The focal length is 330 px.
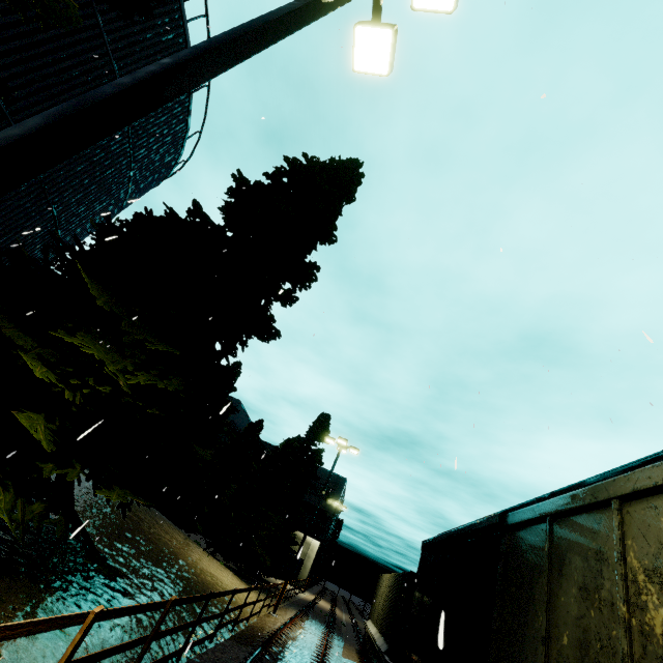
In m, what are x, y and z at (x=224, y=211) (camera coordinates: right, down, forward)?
(-3.52, -3.93, 10.90)

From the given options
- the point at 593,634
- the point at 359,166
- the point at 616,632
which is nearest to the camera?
the point at 616,632

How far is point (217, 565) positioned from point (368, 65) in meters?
25.5

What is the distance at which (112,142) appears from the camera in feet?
32.6

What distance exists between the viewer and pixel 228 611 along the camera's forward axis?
1077 cm

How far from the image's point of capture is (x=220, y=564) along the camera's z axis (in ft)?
73.6

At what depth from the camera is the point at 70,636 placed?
5461mm

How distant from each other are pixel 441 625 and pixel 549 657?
3.33 meters

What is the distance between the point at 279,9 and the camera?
325cm

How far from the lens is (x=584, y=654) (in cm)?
328

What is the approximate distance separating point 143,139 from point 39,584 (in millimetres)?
12208

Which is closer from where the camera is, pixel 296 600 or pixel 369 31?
pixel 369 31

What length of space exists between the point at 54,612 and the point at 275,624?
1363 centimetres

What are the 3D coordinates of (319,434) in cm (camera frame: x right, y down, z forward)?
(-114, 988, 3178)

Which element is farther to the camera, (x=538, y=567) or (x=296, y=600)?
(x=296, y=600)

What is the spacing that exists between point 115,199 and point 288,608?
26.1m

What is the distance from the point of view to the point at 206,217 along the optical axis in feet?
28.0

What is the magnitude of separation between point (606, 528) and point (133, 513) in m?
20.2

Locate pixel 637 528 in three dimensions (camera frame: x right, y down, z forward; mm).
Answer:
(2931, 1889, 3174)

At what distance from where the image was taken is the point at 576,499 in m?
4.09

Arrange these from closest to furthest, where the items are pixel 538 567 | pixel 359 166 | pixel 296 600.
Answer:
pixel 538 567, pixel 359 166, pixel 296 600

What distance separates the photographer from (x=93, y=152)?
954cm

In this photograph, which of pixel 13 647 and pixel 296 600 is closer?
pixel 13 647
